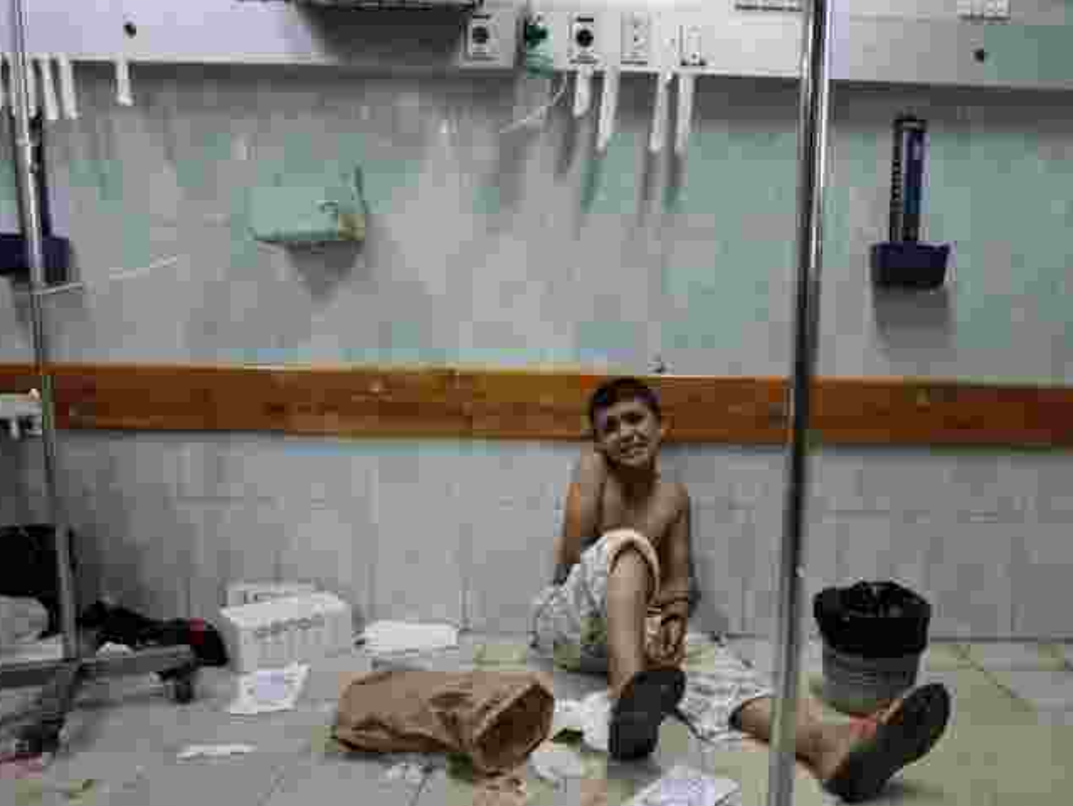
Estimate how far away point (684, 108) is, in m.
2.32
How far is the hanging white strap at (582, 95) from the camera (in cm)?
228.5
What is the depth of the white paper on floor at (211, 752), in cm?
180.7
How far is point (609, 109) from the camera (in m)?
2.28
